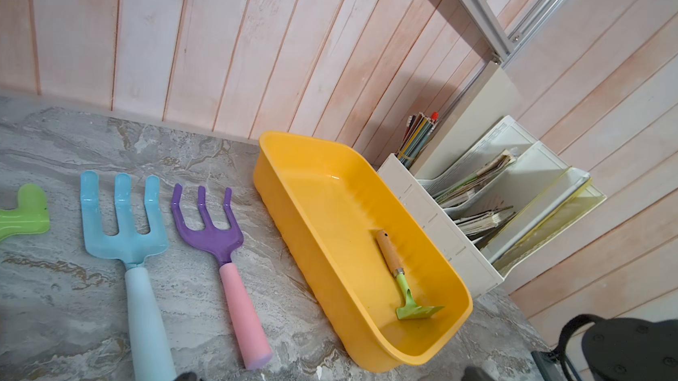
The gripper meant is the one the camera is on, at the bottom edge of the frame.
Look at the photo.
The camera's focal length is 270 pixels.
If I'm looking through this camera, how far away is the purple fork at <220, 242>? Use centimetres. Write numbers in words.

Thirty-one centimetres.

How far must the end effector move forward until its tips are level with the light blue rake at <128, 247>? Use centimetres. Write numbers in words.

Sixteen centimetres.

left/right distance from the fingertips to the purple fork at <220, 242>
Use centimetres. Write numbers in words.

Left: thirteen centimetres.

